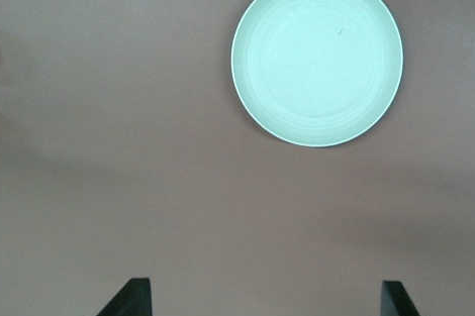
Operator: in gripper frame, up/down to the mint green plate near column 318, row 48, in inches?
Robot: Up by 6 inches.
Operator: Sideways distance, fingertips to the mint green plate, in inches?
Robot: Right by 2 inches.
Operator: What's the camera depth reading for the mint green plate, in inches?
Robot: 21 inches.
